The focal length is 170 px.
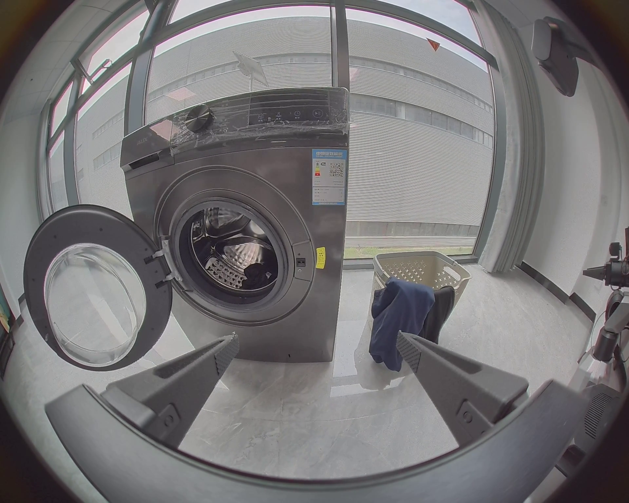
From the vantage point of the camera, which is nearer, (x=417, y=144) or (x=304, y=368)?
(x=304, y=368)

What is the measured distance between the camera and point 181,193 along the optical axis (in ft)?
1.058

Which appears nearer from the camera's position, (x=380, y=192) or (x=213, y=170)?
(x=213, y=170)

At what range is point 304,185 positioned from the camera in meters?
0.318

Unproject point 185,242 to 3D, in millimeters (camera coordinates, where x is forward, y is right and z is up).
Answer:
(410, -360, 23)

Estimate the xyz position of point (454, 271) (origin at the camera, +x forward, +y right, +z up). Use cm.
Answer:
(61.0, 61.8, -9.0)

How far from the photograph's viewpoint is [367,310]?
857mm

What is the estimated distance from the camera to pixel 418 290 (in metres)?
0.453

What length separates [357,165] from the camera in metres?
1.004

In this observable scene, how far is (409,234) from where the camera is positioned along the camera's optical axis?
1.237 m

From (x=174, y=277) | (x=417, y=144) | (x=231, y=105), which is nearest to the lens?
(x=231, y=105)

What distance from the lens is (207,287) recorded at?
0.467 metres

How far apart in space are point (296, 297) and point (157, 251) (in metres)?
0.404

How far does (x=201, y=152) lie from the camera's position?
0.910 feet

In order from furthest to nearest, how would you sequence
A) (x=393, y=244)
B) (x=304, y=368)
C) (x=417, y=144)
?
1. (x=393, y=244)
2. (x=417, y=144)
3. (x=304, y=368)

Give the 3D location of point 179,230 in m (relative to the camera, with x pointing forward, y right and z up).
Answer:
(0.357, -0.335, 0.051)

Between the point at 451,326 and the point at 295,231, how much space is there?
3.046ft

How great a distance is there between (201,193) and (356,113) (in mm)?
1039

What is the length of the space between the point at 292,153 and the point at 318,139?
56mm

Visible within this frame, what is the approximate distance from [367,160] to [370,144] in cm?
10.8

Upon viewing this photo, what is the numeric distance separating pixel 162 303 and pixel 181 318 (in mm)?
166

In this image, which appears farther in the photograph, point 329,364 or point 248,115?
point 329,364

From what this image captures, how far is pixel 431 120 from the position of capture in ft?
2.818
